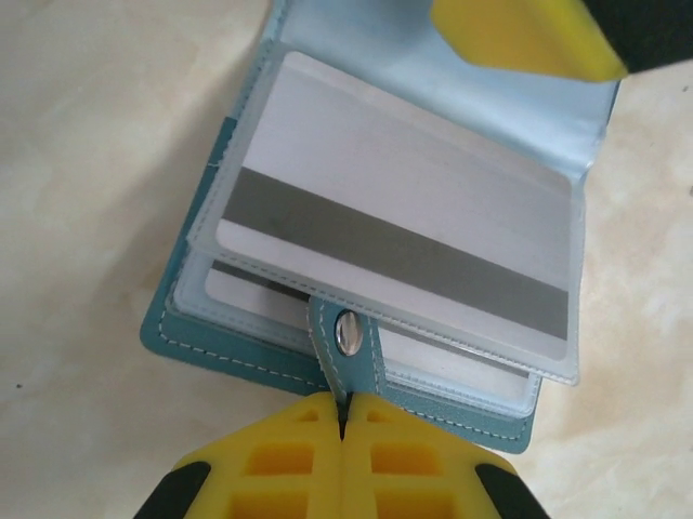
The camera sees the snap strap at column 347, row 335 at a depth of 0.093 m.
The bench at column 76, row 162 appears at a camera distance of 0.108 m.
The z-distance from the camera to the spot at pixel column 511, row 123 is 0.121 m.
